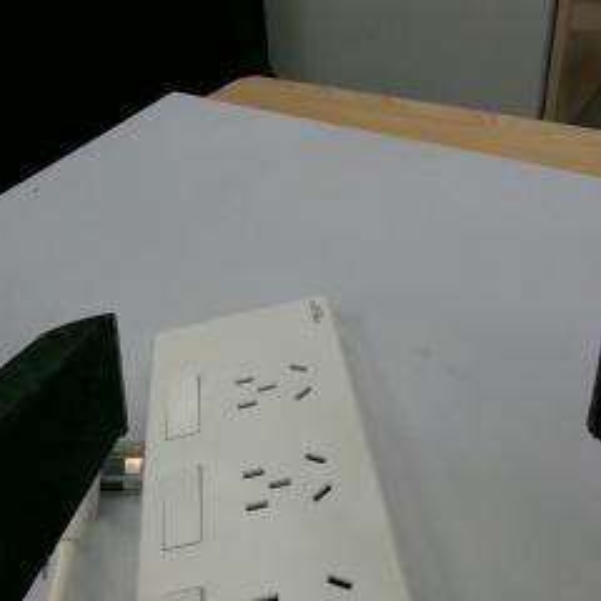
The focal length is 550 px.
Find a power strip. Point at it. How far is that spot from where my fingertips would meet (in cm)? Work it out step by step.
Where the fingertips would meet: pixel (352, 331), depth ≈ 11.2 cm
Power strip: pixel (264, 517), depth ≈ 18.4 cm
Forward = object depth - fingertip depth = 18.4 - 11.2 = 7.2 cm
Right of the fingertips ≈ -2.4 cm
Down from the fingertips ≈ 6.7 cm
Total distance = √(forward² + right² + down²) = √(7.2² + (-2.4)² + 6.7²) = 10.1 cm
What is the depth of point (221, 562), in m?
0.175
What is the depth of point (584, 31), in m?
1.330
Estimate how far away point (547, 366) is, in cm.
23.8
